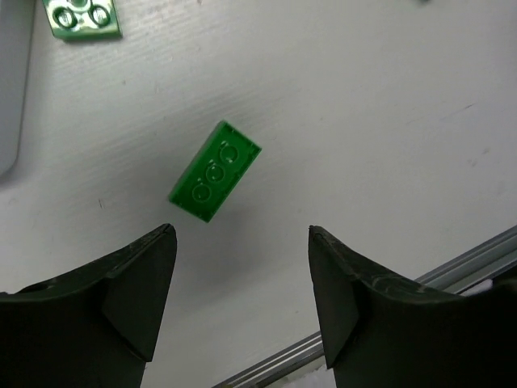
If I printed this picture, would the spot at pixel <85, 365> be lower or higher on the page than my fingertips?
In the picture, the spot at pixel <85, 365> appears lower than the fingertips.
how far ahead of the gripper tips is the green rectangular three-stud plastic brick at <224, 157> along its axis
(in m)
Estimated 0.072 m.
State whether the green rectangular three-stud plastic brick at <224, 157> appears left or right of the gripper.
left
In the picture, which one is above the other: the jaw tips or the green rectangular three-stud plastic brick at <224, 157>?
In the picture, the green rectangular three-stud plastic brick at <224, 157> is above the jaw tips.
